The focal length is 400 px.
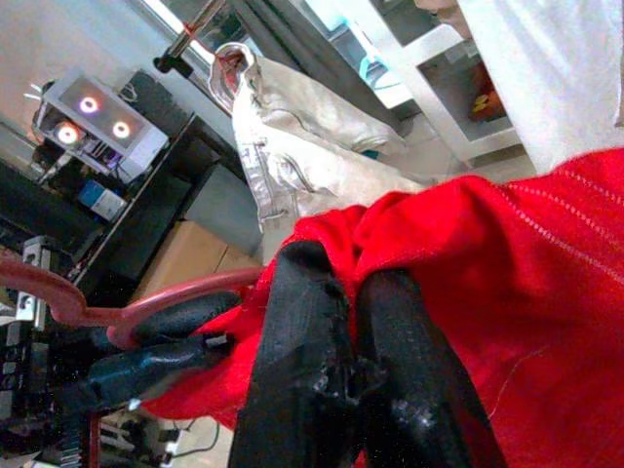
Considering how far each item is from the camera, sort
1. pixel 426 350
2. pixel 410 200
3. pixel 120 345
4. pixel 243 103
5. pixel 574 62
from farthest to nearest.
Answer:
pixel 243 103, pixel 574 62, pixel 120 345, pixel 410 200, pixel 426 350

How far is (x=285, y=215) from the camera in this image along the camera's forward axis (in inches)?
27.06

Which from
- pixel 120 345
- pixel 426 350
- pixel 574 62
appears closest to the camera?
pixel 426 350

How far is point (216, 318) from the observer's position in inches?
5.73

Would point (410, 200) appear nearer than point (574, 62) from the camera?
Yes

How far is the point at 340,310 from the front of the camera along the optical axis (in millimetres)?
66

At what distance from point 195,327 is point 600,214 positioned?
0.131m

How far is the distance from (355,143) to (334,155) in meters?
0.142

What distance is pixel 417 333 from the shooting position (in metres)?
0.063

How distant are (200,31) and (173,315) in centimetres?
59.8

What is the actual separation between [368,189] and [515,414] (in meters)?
0.477

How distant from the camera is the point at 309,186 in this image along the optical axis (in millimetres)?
601

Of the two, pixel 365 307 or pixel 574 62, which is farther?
pixel 574 62

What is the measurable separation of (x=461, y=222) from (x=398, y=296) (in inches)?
0.96

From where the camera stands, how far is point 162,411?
0.534 feet

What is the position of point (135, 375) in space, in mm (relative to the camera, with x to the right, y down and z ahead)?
(-64, 52, 142)

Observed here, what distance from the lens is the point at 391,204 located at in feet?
0.293

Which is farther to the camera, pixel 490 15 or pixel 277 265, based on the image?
pixel 490 15

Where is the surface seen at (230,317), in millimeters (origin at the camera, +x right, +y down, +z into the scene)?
(-29, 30, 140)

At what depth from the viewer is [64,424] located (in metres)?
0.165

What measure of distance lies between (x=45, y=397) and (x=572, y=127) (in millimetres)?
576

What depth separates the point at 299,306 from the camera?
6.6 cm

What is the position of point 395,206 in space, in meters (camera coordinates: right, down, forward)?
(0.019, -0.006, 0.087)
